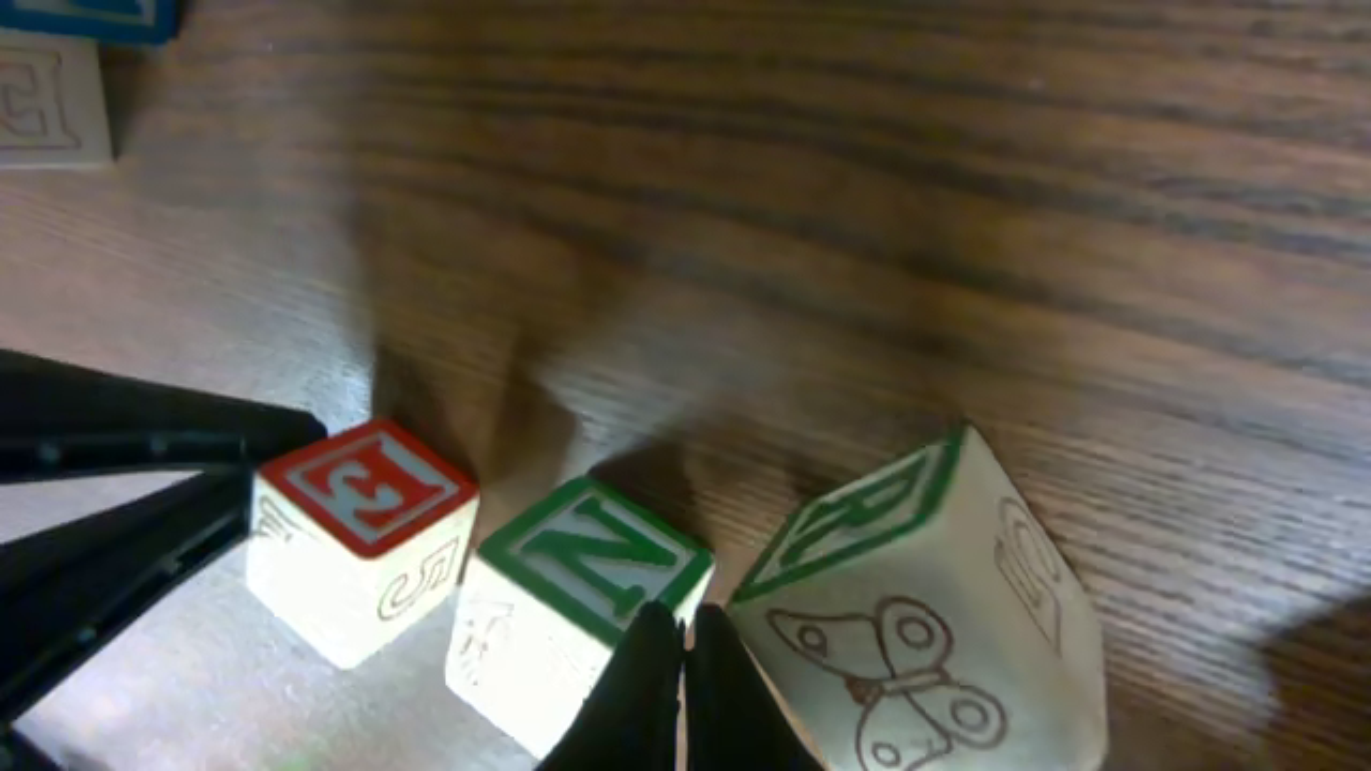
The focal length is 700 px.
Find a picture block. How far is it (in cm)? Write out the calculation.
Position in the image: (365, 506)
Edges: (280, 618), (427, 448)
Span in the image = √((427 − 280)² + (618 − 448)²) = 225 px
Real span ≈ 4.2 cm
Distance = focal length × real span / span in the image = 700 × 4.2 / 225 = 13.1 cm
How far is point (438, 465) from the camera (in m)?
0.141
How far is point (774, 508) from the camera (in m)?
0.110
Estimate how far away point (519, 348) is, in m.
0.125
